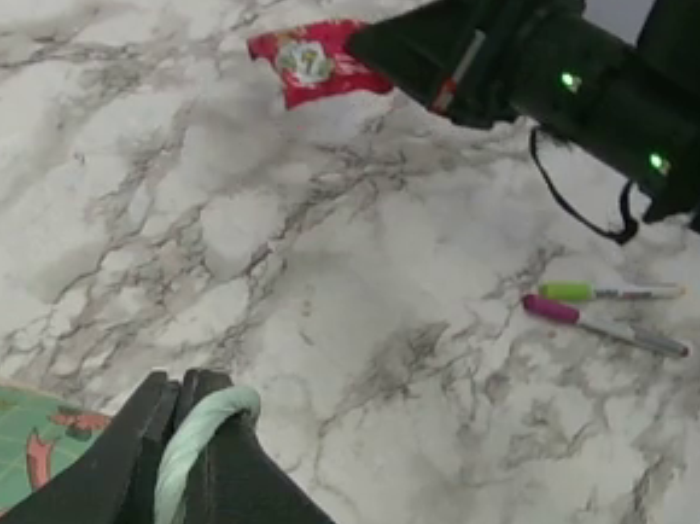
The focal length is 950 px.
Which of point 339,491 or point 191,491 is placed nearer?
point 191,491

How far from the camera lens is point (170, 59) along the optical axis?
2.103ft

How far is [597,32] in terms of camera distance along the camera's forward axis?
1.614ft

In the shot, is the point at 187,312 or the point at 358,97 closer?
the point at 187,312

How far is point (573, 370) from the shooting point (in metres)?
0.68

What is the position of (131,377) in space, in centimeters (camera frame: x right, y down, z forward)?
(-12.1, 6.4, 51.3)

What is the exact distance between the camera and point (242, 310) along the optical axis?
22.44 inches

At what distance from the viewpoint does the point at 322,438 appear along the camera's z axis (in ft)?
1.82

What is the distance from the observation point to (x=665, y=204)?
47.8 centimetres

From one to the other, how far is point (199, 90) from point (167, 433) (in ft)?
1.81

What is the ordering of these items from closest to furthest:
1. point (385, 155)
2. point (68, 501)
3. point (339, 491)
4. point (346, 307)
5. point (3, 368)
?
point (68, 501) < point (3, 368) < point (339, 491) < point (346, 307) < point (385, 155)

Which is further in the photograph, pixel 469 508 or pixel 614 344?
pixel 614 344

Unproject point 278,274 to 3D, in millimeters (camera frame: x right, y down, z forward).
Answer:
(-46, 8, 596)

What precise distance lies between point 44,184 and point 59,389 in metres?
0.13

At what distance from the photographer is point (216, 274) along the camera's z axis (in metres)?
0.57

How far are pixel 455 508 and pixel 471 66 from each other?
0.26 metres

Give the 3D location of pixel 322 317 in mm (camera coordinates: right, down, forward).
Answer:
(-19, 35, 596)

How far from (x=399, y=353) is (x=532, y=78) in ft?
0.65

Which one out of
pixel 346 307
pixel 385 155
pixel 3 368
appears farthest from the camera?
pixel 385 155

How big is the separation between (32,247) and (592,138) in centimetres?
30.5

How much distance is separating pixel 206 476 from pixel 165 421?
0.02 m

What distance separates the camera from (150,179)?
1.918ft

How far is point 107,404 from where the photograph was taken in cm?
49.9
